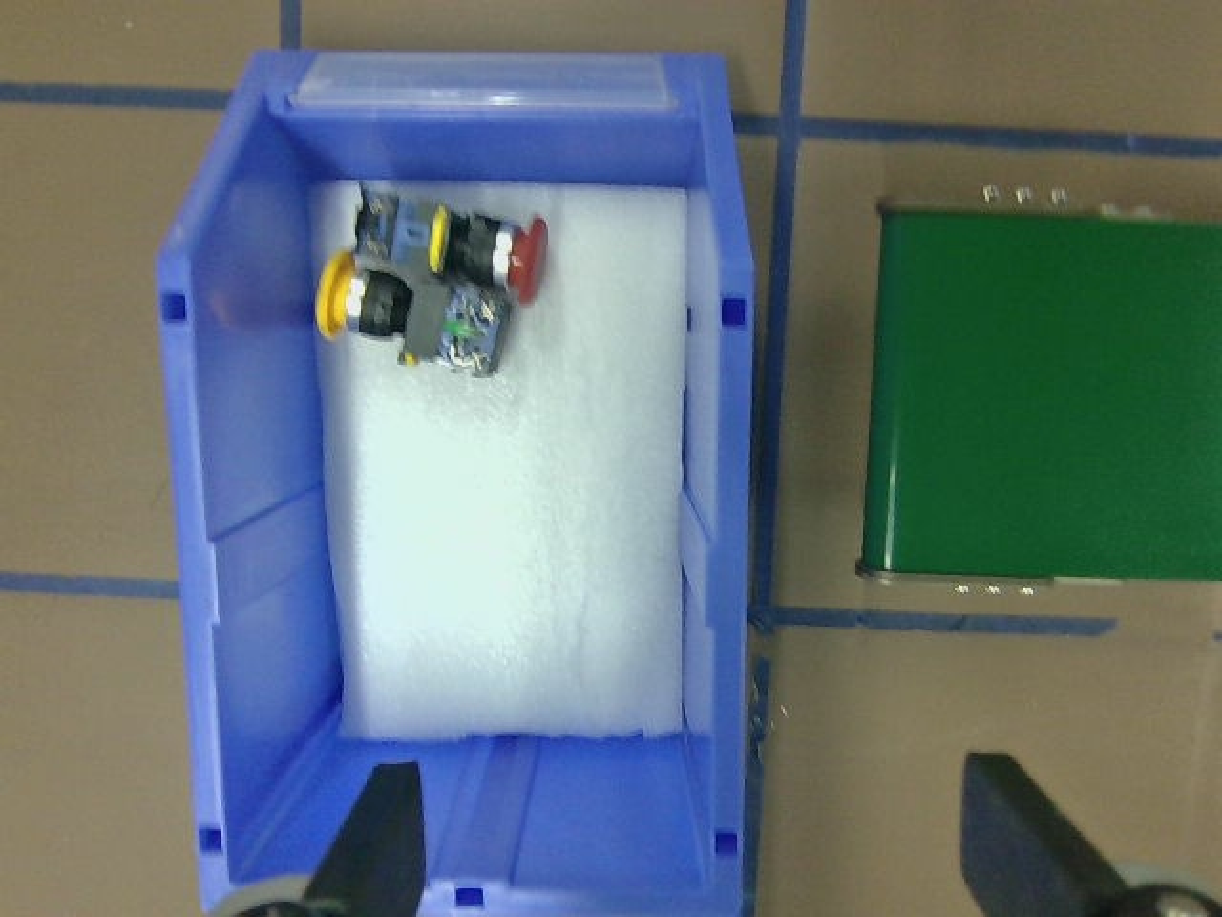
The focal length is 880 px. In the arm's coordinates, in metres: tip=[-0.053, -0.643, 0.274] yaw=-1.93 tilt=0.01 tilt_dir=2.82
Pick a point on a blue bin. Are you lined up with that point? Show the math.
Blue bin: pixel (230, 381)
Spot straight below the gripper: (643, 526)
Error right in the picture ≈ -0.154 m
Error up in the picture ≈ 0.069 m
Picture right, in the arm's axes = (cos(yaw), sin(yaw)) = (cos(-1.93), sin(-1.93)) = (-0.352, -0.936)
Picture up, in the arm's axes = (-sin(yaw), cos(yaw)) = (0.936, -0.352)
Move = error right × picture right + error up × picture up = -0.154 × (-0.352, -0.936) + 0.069 × (0.936, -0.352) = (0.119, 0.120) m
Goal = tip + move = (-0.053, -0.643) + (0.119, 0.120) = (0.066, -0.523) m
Distance to move = √(0.119² + 0.120²) = 0.169 m
Lined up (within 0.02 m)? 0.169 ≥ 0.02, so no
